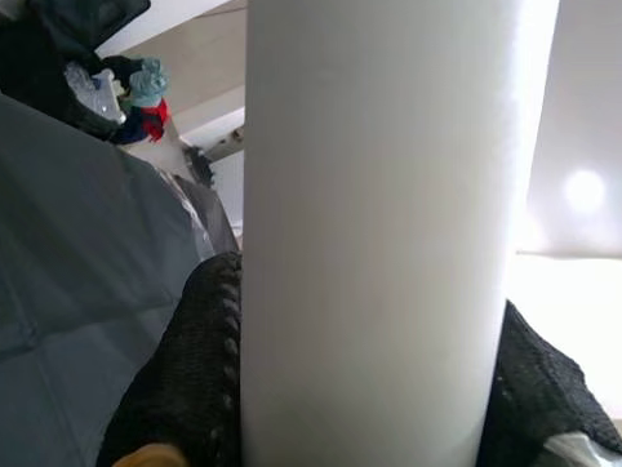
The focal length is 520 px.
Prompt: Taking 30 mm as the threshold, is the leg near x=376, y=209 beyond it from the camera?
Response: yes

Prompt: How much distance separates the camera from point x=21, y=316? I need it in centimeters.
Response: approximately 22.5 cm

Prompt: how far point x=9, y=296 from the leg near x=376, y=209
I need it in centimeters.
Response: approximately 22.2 cm

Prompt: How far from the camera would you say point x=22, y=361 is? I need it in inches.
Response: approximately 8.4 in

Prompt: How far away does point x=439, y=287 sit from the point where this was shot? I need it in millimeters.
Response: approximately 55 mm

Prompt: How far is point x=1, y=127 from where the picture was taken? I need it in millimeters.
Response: approximately 269 mm

